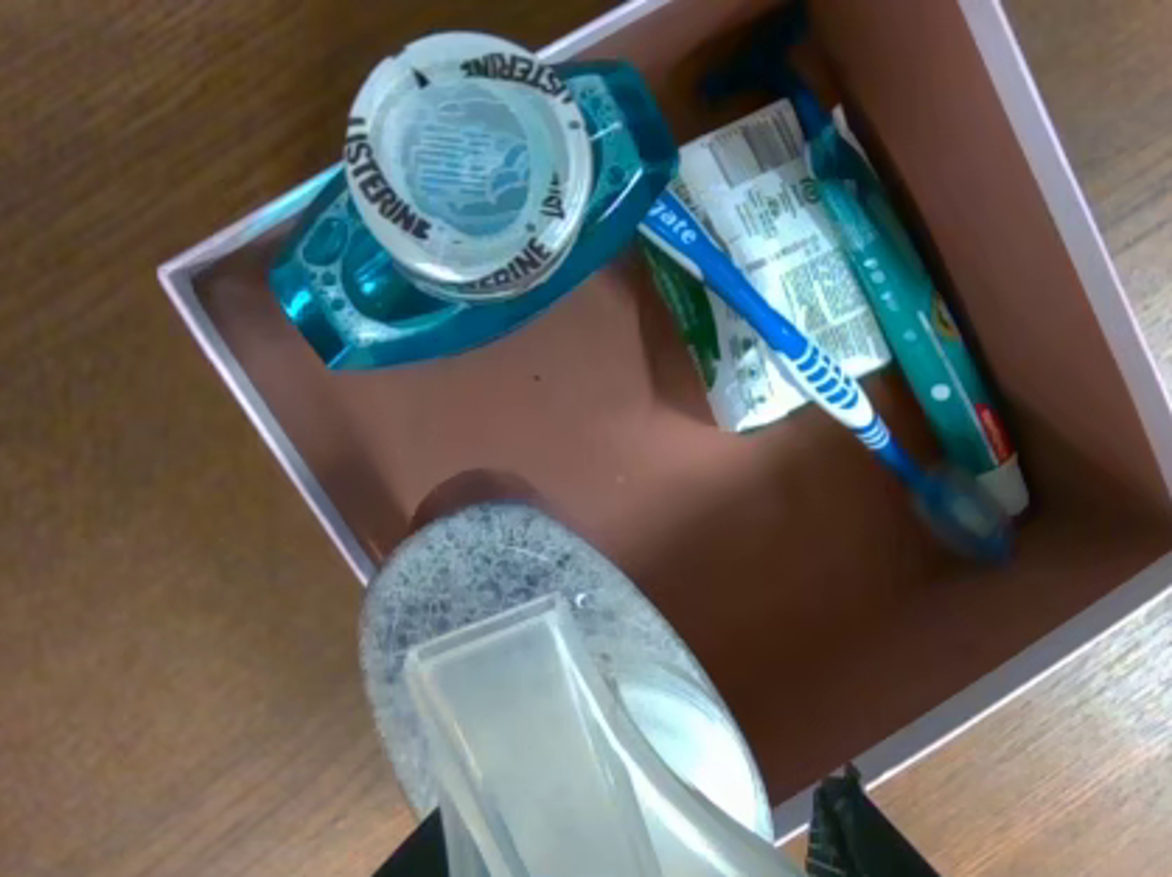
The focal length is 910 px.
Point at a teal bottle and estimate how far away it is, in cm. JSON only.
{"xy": [497, 242], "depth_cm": 11.7}
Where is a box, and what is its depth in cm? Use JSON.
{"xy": [864, 643], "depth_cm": 30.9}
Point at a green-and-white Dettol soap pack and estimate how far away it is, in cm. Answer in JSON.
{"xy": [747, 186], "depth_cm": 26.1}
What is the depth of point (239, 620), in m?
0.292
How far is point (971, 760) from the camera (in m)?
0.346
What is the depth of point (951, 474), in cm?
29.5
